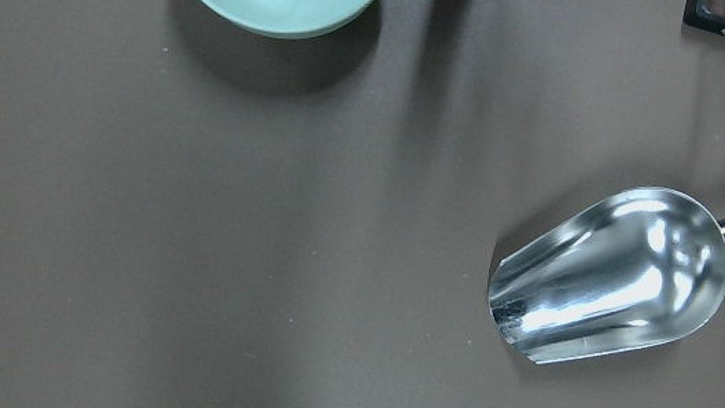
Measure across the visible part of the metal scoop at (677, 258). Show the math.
True span ~ 9.1 cm
Edge pixels: (662, 188), (693, 330)
Apparent span = sqrt((693 - 662)**2 + (330 - 188)**2) = 145 px
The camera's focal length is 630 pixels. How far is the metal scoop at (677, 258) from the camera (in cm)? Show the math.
Depth = focal length * true span / apparent span = 630 * 9.1 / 145 = 39.5 cm
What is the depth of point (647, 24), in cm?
44.6
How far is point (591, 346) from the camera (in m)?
0.41
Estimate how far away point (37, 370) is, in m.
0.38
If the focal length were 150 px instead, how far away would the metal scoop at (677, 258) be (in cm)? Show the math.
Depth = focal length * true span / apparent span = 150 * 9.1 / 145 = 9.4 cm
